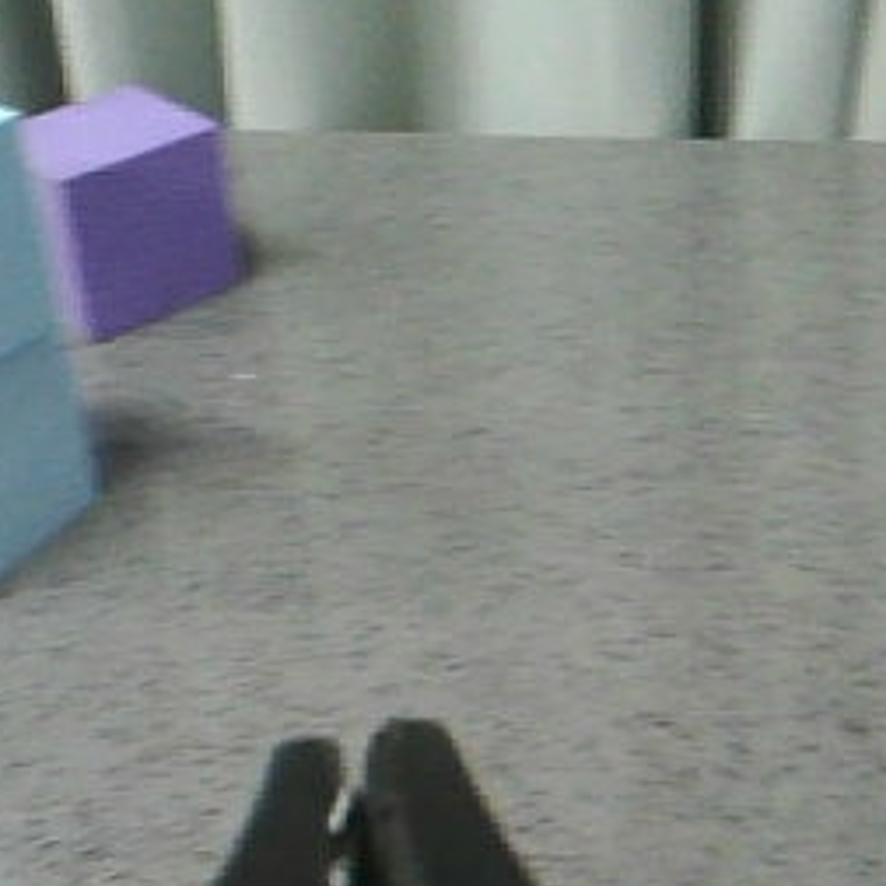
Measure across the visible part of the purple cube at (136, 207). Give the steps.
Real size ≈ 8.1 cm
Edge pixels: (112, 91), (160, 317)
Size in pixels = sqrt((160 - 112)^2 + (317 - 91)^2) = 231 px
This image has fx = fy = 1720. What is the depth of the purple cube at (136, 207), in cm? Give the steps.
Distance from the camera = focal length * real size / size in pixels = 1720 * 8.1 / 231 = 60.3 cm
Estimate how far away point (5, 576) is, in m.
0.464
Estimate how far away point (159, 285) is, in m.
0.580
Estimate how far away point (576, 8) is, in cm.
66.0
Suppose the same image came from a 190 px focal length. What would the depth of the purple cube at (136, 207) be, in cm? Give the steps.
Distance from the camera = focal length * real size / size in pixels = 190 * 8.1 / 231 = 6.7 cm
